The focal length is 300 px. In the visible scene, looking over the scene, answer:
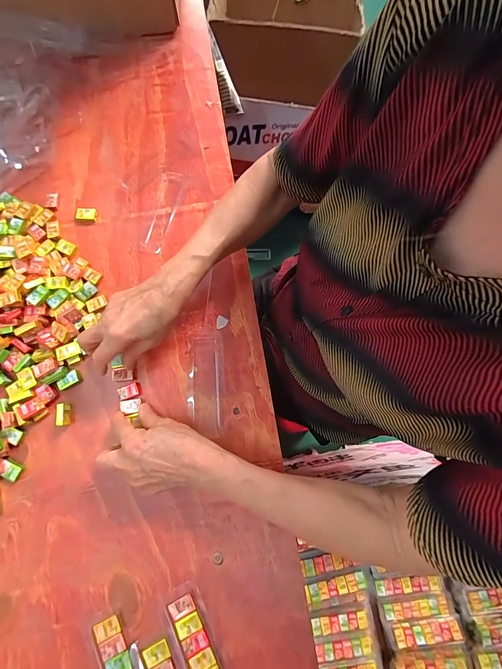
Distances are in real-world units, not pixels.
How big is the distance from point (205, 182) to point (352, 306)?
1.006 feet

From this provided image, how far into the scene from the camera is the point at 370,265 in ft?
0.918

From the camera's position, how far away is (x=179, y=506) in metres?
0.352

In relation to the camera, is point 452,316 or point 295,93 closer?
point 452,316

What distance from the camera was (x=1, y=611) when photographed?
324 mm

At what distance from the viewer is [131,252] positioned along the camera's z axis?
0.428 m

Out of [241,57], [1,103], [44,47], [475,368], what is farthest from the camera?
[241,57]

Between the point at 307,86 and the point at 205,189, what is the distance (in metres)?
0.878

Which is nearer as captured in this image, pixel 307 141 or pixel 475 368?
pixel 475 368

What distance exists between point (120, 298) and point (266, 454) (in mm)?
247

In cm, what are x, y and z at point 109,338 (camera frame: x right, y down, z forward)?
(-14.4, 0.4, 31.1)

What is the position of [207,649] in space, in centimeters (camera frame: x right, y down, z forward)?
(-4.5, 32.1, 31.0)

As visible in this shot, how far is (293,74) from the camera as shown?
1.004 meters

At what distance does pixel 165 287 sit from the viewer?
32.3 centimetres

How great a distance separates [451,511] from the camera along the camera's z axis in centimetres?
22.5

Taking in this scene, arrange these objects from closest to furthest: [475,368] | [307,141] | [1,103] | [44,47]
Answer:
[475,368], [307,141], [1,103], [44,47]

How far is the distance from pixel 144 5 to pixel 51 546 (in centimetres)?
104.8

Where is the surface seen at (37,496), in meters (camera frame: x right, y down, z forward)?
(-0.247, 0.187, 0.352)

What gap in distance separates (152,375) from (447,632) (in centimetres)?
71.3

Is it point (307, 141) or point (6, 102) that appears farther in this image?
point (6, 102)

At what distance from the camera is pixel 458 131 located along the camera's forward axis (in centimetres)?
18.5

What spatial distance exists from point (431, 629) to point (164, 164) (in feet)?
3.071

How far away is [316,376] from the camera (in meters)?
0.415
